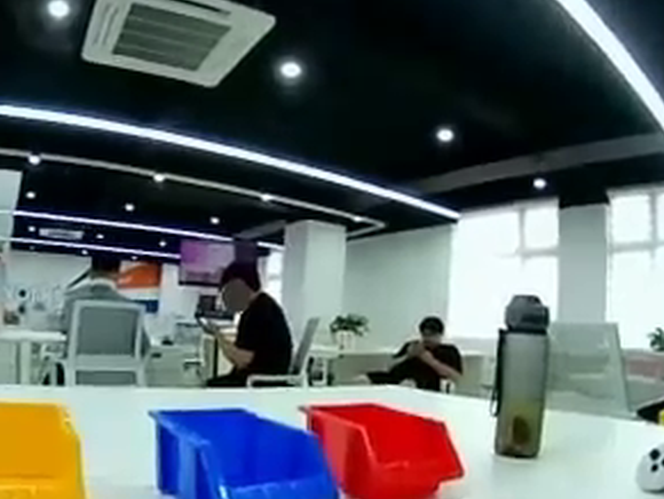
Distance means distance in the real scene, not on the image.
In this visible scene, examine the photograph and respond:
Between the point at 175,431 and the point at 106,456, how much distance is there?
207 mm

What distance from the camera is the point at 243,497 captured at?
1.087ft

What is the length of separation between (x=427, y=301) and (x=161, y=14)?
486.0 cm

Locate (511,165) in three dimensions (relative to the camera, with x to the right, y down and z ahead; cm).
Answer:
(184.5, -90.5, 473.7)

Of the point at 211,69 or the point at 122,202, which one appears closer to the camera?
the point at 211,69

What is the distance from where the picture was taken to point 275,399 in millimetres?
1092

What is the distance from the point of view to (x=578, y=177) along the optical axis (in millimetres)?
4702

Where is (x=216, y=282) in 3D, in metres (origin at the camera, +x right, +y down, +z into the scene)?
(-0.855, 0.235, 3.508)

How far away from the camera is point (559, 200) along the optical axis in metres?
5.15

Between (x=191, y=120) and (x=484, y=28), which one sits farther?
(x=191, y=120)

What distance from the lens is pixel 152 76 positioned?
3.31 m

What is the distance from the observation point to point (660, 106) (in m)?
2.75

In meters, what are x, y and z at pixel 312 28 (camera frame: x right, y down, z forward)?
(-0.130, -1.423, 2.871)

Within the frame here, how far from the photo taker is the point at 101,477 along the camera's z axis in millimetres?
434

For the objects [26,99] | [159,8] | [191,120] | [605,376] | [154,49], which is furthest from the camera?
[191,120]

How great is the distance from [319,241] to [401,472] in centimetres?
621.3

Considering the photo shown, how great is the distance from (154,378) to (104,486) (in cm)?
286.5

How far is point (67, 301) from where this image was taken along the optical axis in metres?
2.44

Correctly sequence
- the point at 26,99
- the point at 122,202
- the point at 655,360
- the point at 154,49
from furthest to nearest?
the point at 122,202, the point at 26,99, the point at 154,49, the point at 655,360

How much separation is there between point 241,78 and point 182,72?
27.85 inches

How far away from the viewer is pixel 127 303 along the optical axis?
263.4cm

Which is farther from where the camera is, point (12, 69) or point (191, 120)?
point (191, 120)

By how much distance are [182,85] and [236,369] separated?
223.1 cm
